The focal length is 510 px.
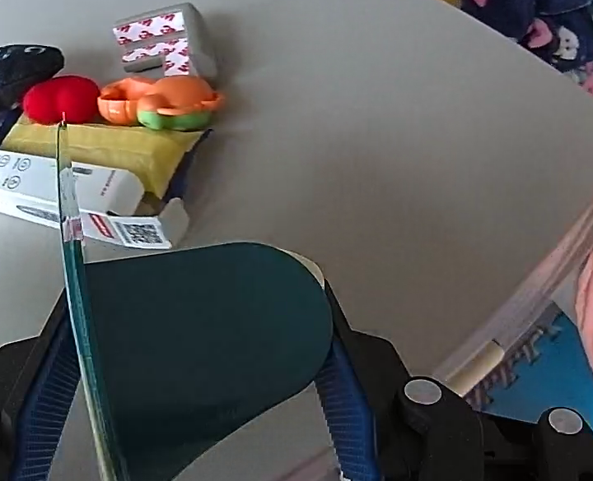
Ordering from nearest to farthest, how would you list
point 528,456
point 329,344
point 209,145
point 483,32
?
point 528,456
point 329,344
point 209,145
point 483,32

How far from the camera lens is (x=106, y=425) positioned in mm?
79

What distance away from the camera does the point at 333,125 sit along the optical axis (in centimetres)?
26.3

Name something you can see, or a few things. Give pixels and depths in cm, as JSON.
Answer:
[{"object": "dark teal blister package", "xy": [204, 342], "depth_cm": 9.2}]

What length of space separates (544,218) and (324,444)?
14.1cm

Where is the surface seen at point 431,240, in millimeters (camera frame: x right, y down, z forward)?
(62, 1, 224)

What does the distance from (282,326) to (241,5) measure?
0.298 m

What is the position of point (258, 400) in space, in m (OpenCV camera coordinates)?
(-0.006, 0.029, 0.089)

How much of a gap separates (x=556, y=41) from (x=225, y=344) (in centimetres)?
51.2

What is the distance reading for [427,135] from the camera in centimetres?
25.3

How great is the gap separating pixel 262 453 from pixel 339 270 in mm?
84

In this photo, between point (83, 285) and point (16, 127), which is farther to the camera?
point (16, 127)

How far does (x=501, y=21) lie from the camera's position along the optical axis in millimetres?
431

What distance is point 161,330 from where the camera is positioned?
3.58 inches

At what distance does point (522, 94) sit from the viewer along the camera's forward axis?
0.259 metres

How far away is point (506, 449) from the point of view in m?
0.079

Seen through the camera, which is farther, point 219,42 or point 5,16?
point 5,16

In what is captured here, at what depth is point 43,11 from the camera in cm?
37.3
